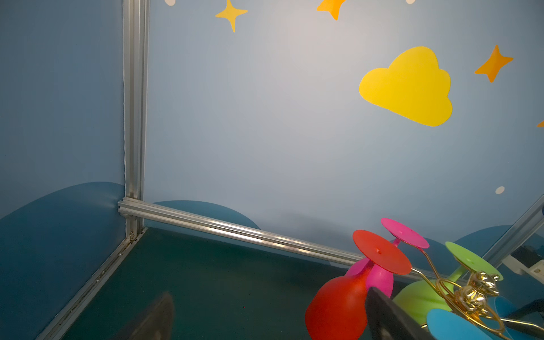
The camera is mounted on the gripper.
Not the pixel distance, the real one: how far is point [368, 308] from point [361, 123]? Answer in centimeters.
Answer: 47.9 centimeters
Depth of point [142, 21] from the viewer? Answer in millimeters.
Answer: 380 millimeters
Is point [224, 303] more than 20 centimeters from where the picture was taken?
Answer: yes
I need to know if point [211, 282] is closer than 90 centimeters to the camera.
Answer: yes
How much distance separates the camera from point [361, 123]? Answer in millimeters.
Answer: 479 millimeters
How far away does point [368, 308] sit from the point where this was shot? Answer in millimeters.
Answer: 88 millimeters
